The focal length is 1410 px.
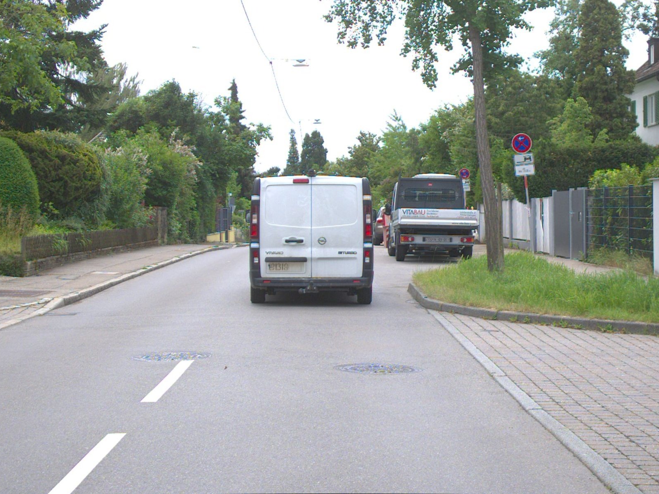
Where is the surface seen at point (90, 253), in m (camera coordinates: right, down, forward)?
(-5.78, 0.16, 34.14)

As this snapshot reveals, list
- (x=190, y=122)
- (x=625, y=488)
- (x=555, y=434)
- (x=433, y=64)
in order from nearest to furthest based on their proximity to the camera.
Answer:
1. (x=625, y=488)
2. (x=555, y=434)
3. (x=433, y=64)
4. (x=190, y=122)

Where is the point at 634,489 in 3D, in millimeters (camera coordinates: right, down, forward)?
(1626, 1287, 7529)

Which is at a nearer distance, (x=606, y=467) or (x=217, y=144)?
(x=606, y=467)

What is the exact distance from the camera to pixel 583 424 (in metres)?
9.87

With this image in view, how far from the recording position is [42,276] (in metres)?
26.7

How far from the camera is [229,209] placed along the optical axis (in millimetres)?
77584

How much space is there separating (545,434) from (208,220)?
2160 inches

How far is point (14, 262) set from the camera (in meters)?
28.0

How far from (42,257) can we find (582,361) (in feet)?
56.0

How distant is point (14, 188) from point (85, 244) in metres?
3.38

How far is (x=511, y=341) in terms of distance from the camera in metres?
15.5

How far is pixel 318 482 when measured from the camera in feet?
25.1

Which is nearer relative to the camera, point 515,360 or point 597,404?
point 597,404

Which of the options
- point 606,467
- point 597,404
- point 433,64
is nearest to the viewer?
point 606,467

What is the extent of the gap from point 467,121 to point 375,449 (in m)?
48.5

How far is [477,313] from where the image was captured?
18987mm

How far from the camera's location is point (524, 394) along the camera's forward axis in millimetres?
11417

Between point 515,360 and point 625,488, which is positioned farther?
point 515,360

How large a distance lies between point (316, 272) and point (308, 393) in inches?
353

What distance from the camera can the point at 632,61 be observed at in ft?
186

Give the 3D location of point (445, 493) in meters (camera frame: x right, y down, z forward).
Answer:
(0.61, 1.30, 7.49)

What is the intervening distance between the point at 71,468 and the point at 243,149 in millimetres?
60854
